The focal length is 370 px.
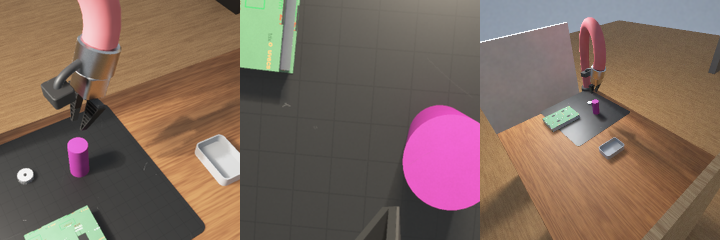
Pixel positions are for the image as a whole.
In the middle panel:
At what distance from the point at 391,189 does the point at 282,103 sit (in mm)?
90

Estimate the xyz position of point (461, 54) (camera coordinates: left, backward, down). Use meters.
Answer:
(-0.064, -0.228, -0.041)

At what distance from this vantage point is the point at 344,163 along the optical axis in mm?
246

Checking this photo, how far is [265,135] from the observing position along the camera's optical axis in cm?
25.2

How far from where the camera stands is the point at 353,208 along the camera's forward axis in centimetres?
24.8

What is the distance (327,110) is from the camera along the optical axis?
24.5cm

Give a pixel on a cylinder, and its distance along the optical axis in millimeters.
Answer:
[450, 159], 153 millimeters

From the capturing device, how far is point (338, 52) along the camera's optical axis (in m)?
0.240

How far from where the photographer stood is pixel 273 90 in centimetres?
24.9

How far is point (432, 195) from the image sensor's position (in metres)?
0.156

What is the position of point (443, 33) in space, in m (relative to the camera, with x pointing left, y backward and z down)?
(-0.052, -0.229, -0.054)

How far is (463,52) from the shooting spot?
22.8 cm
